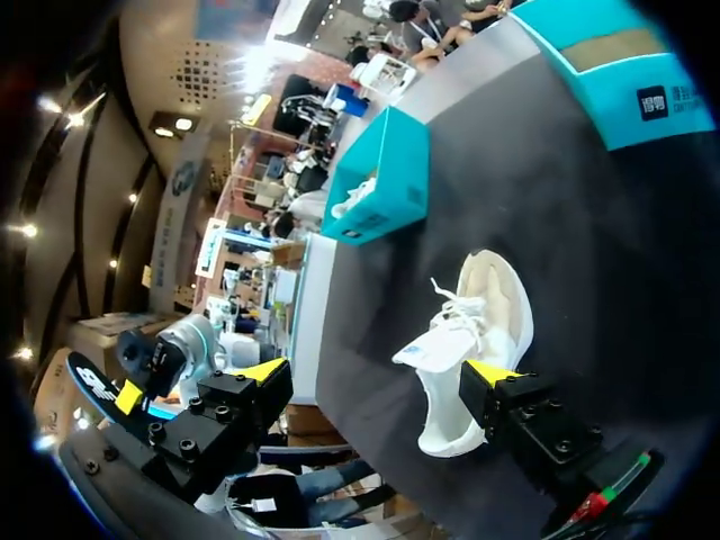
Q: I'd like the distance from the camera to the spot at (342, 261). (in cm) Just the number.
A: 92
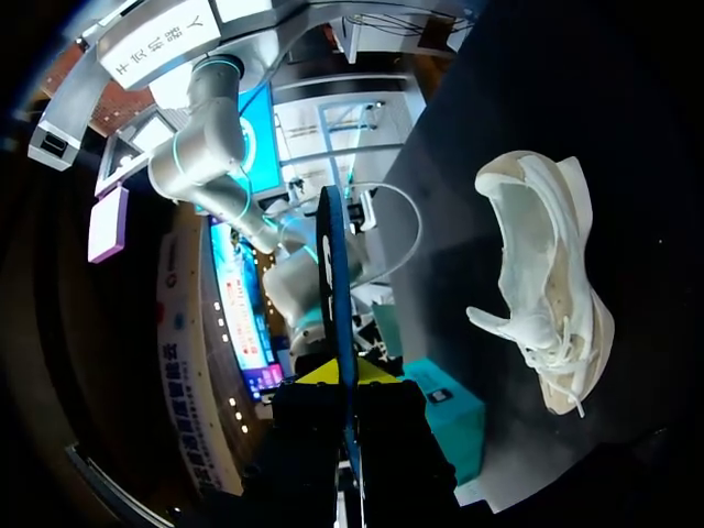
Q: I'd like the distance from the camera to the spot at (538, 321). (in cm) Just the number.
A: 12
